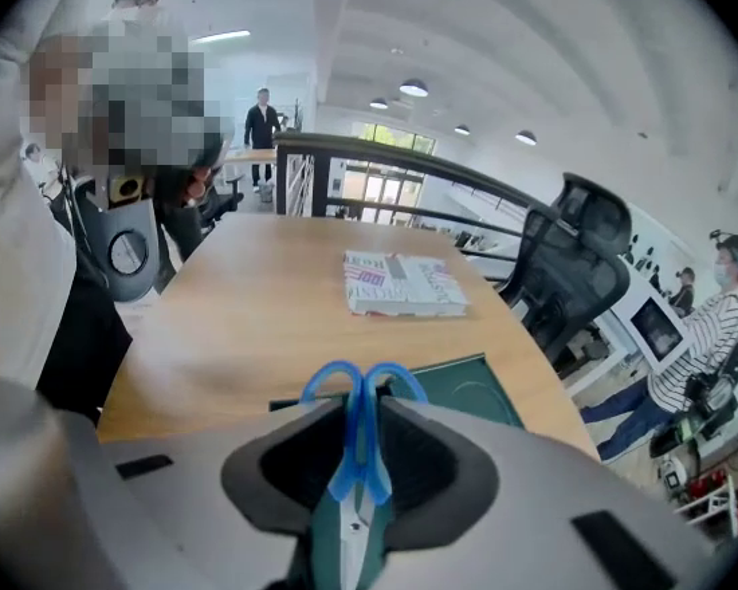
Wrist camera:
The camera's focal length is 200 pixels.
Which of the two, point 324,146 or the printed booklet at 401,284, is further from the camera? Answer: point 324,146
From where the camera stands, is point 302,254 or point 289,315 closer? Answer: point 289,315
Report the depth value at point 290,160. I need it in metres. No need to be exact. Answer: about 0.63 m
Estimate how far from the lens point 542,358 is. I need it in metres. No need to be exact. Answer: about 0.36 m
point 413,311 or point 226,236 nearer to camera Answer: point 413,311
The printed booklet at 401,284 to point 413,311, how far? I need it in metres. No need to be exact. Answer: about 0.06 m
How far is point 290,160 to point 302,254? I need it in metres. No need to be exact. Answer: about 0.45 m
